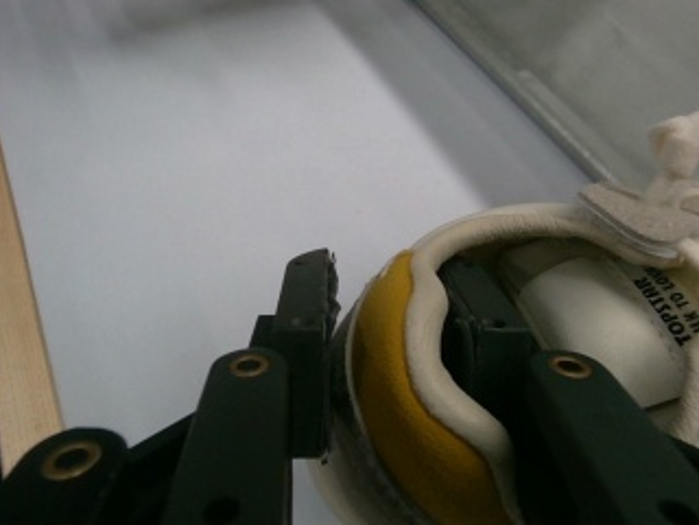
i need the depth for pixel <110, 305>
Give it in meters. About 0.177 meters.
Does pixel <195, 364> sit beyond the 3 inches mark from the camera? yep
